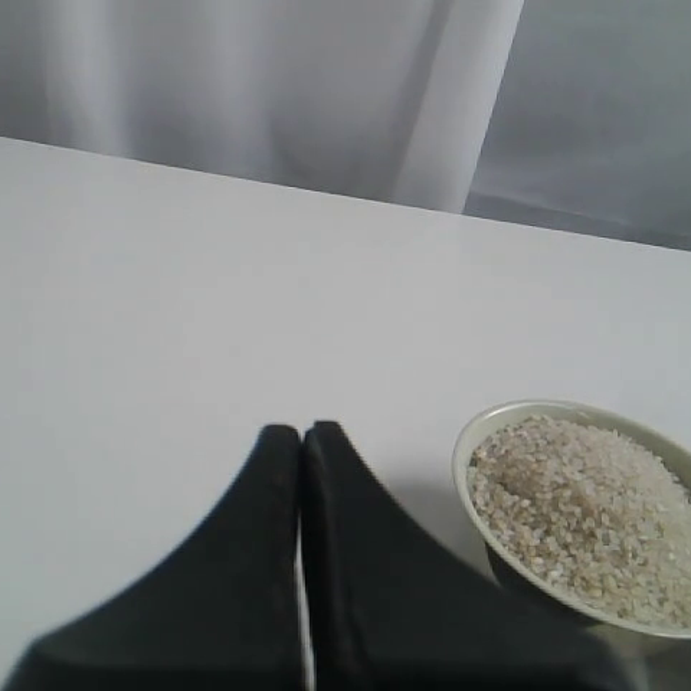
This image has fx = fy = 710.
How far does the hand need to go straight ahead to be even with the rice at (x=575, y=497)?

around 15.5 centimetres

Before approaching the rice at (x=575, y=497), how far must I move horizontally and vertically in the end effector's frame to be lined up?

11.7 centimetres to the right; 10.7 centimetres down

